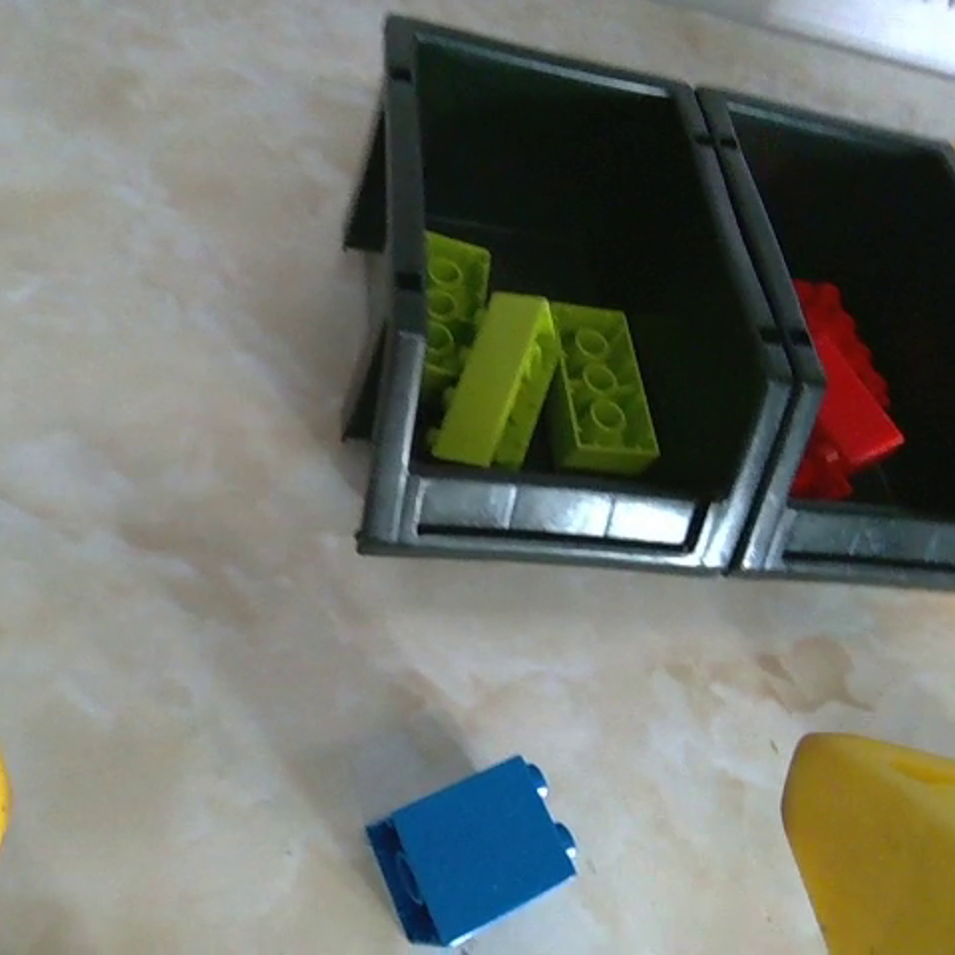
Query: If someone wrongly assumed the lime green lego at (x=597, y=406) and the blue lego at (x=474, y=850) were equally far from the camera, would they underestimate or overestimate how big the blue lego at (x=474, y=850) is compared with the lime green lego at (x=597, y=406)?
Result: overestimate
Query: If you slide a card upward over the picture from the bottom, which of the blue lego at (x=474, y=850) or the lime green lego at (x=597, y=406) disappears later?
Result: the lime green lego
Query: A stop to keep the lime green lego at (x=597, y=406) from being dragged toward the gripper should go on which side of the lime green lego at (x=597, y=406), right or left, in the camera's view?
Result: left
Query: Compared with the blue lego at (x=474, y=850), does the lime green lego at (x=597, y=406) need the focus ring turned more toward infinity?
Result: yes
